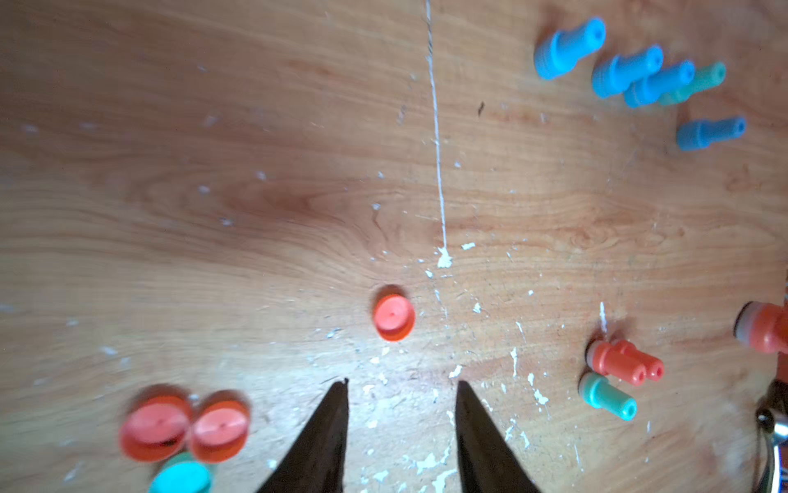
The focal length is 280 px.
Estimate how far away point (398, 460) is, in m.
0.185
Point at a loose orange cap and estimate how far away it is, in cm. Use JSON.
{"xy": [392, 318], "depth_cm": 17.5}
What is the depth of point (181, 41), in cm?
13.1
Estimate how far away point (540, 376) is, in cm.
22.7
